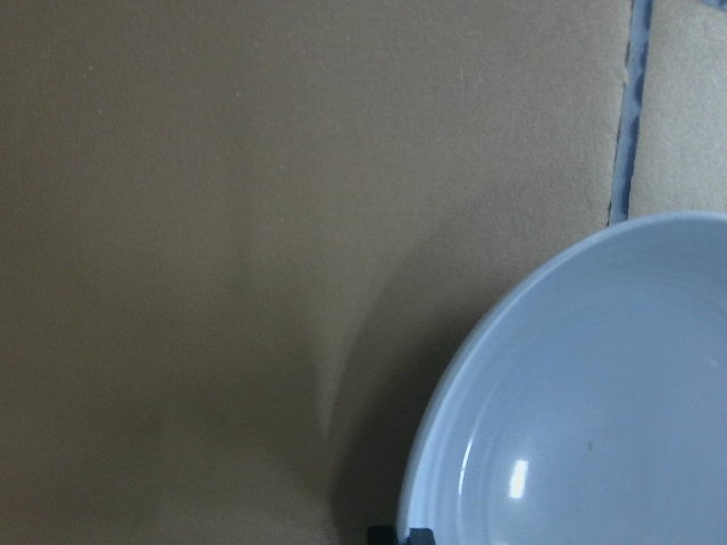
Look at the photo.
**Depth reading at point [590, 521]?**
~18.8 centimeters.

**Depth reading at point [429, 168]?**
~17.2 centimeters.

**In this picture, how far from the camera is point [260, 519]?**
~15.9 centimeters.

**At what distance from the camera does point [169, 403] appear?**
~14.8 centimeters.

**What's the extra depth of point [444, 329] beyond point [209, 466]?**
~2.5 centimeters.

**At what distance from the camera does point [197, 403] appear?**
~15.0 centimeters.

